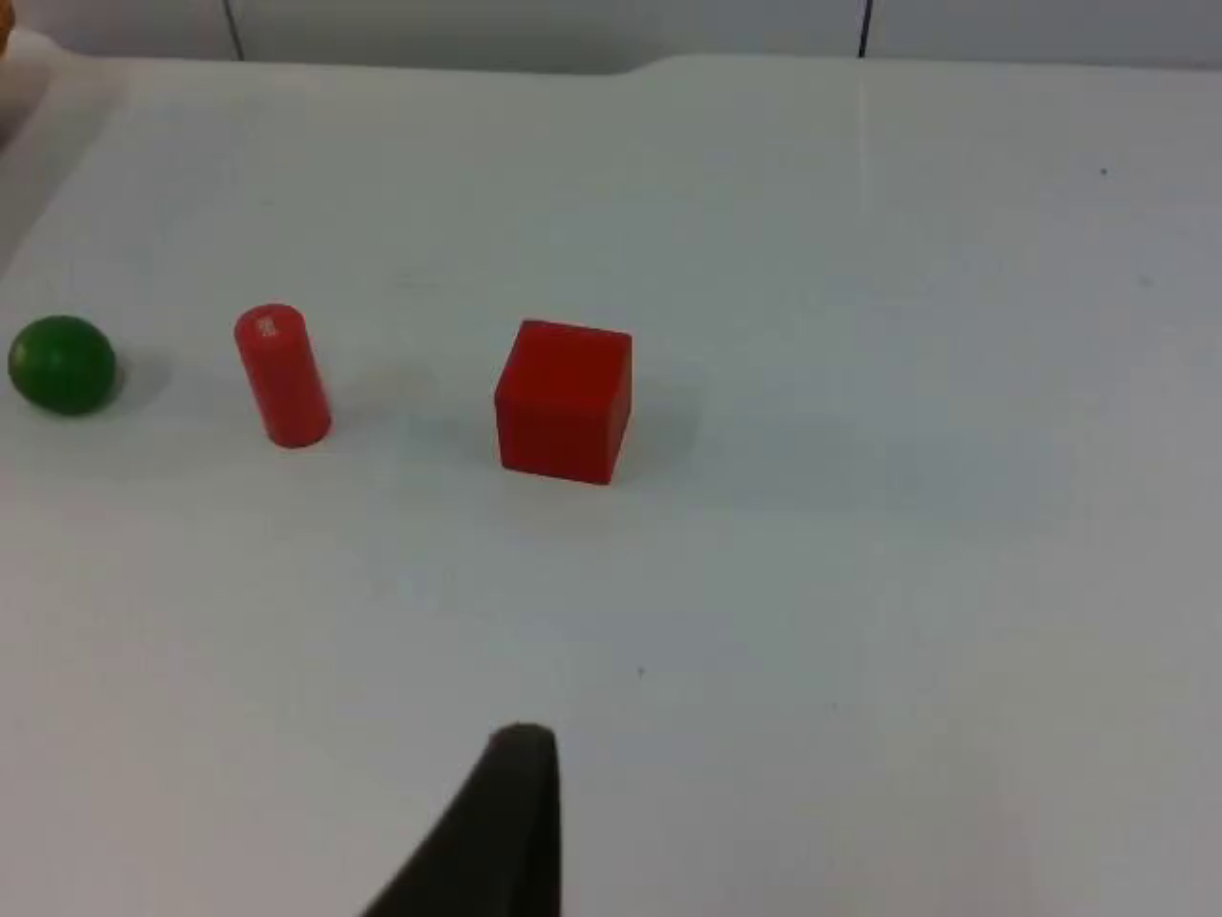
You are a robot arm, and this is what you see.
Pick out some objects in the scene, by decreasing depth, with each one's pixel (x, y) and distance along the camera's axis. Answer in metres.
1. green ball: [62, 363]; 0.511 m
2. red cylinder: [272, 341]; 0.480 m
3. red cube: [564, 392]; 0.476 m

